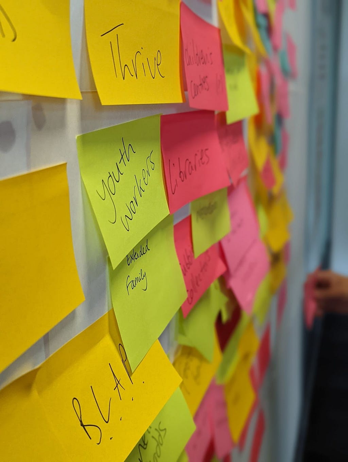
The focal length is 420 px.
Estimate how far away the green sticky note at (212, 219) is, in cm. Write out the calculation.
Opposite edges: (226, 188), (196, 257)
Real size ≈ 8.5 cm
Size in the image = √((226 - 196)² + (257 - 188)²) = 75 px
Depth = focal length × real size / size in the image = 420 × 8.5 / 75 = 47.6 cm
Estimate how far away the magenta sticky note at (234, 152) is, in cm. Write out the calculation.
Opposite edges: (223, 113), (235, 184)
Real size ≈ 9.2 cm
Size in the image = √((235 - 223)² + (184 - 113)²) = 72 px
Depth = focal length × real size / size in the image = 420 × 9.2 / 72 = 53.7 cm
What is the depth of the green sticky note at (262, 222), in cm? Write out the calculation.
Opposite edges: (259, 202), (264, 236)
Real size ≈ 6.0 cm
Size in the image = √((264 - 259)² + (236 - 202)²) = 34 px
Depth = focal length × real size / size in the image = 420 × 6.0 / 34 = 74.1 cm
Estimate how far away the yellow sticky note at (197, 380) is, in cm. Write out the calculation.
Opposite edges: (179, 347), (197, 409)
Real size ≈ 7.2 cm
Size in the image = √((197 - 179)² + (409 - 347)²) = 65 px
Depth = focal length × real size / size in the image = 420 × 7.2 / 65 = 46.5 cm
